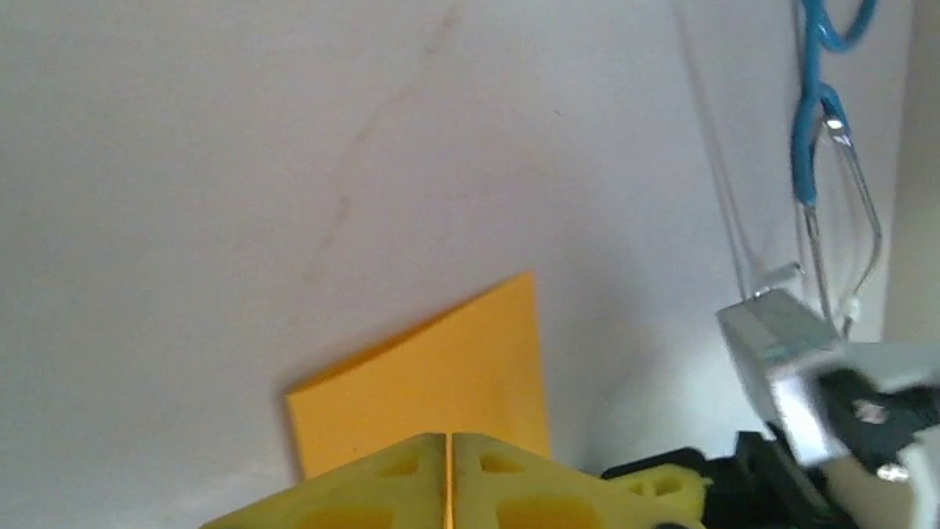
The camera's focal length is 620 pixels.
How far should I advance the hand so its fingertips are level with the paper @ (430, 385)? 8.1 cm.
